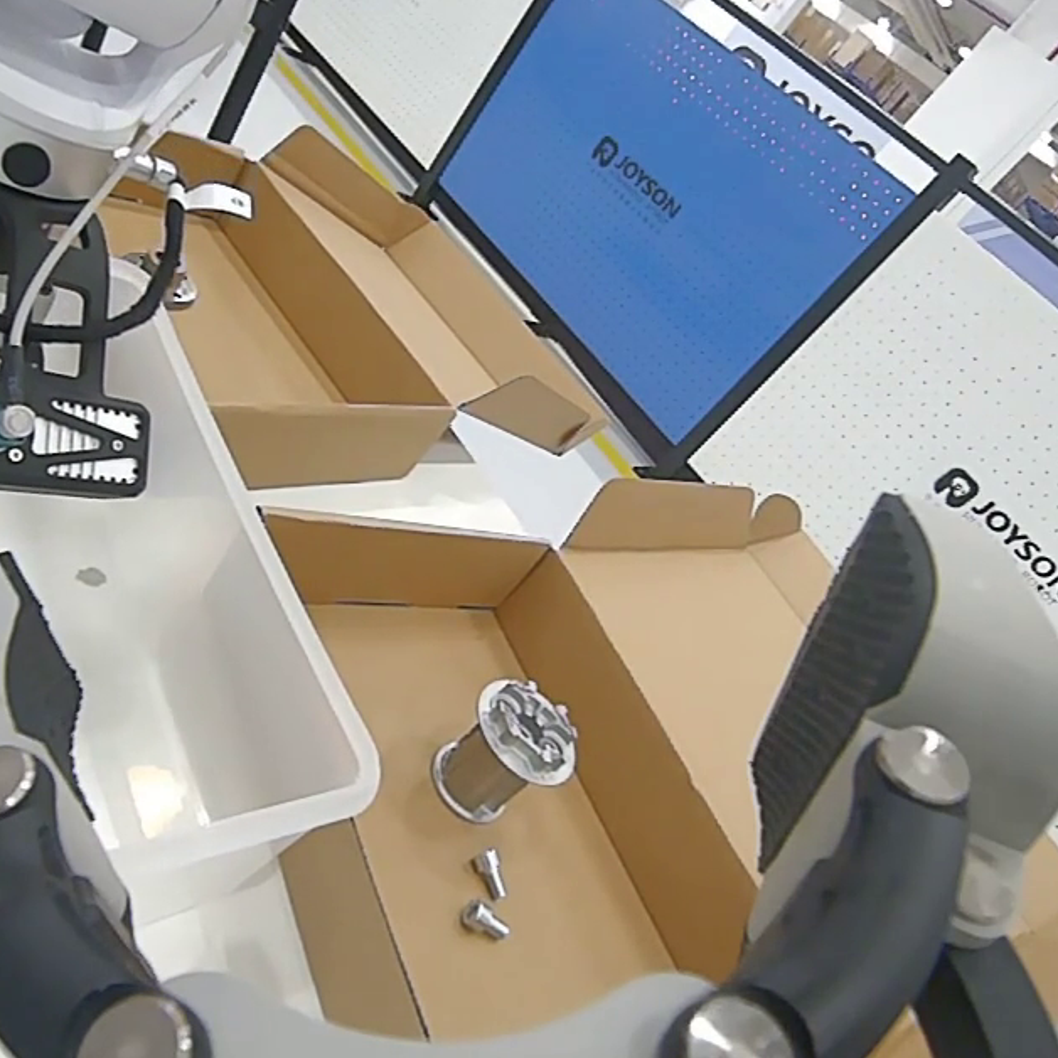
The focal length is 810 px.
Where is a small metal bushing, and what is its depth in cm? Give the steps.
Pixel: (523, 743)
Opposite edges: (465, 818), (550, 701)
Span in pixels = √((550 − 465)² + (818 − 701)²) = 145 px
Real span ≈ 6.7 cm
Depth = focal length × real span / span in pixels = 810 × 6.7 / 145 = 37.4 cm
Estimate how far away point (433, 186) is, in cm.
344.7
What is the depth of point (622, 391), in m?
2.770
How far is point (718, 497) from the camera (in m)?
0.555
